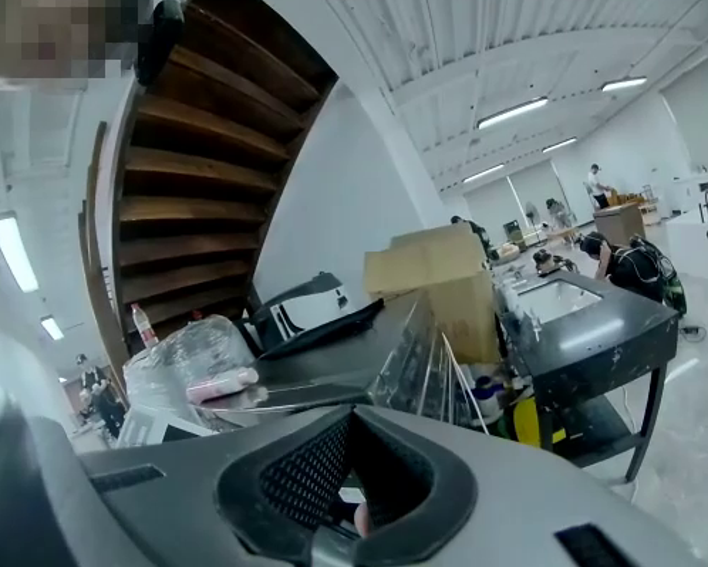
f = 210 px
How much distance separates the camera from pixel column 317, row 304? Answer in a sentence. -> The camera sees pixel column 317, row 304 at a depth of 1.32 metres.
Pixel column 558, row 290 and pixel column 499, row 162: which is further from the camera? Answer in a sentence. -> Of pixel column 558, row 290 and pixel column 499, row 162, the more remote from the camera is pixel column 499, row 162.
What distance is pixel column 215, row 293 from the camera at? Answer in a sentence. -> Pixel column 215, row 293 lies at roughly 1.79 metres from the camera.
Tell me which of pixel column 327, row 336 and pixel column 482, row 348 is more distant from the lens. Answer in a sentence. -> Of pixel column 327, row 336 and pixel column 482, row 348, the one sitting further away is pixel column 482, row 348.
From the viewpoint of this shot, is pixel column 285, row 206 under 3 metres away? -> Yes
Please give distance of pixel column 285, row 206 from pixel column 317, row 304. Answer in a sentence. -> distance from pixel column 285, row 206 to pixel column 317, row 304 is roughly 0.98 metres
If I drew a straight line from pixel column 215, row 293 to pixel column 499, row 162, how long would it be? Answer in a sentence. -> Taking depth into account, pixel column 215, row 293 and pixel column 499, row 162 are 5.47 metres apart.
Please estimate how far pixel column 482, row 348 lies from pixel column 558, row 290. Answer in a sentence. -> Measured point to point, pixel column 482, row 348 and pixel column 558, row 290 are 0.53 metres apart.
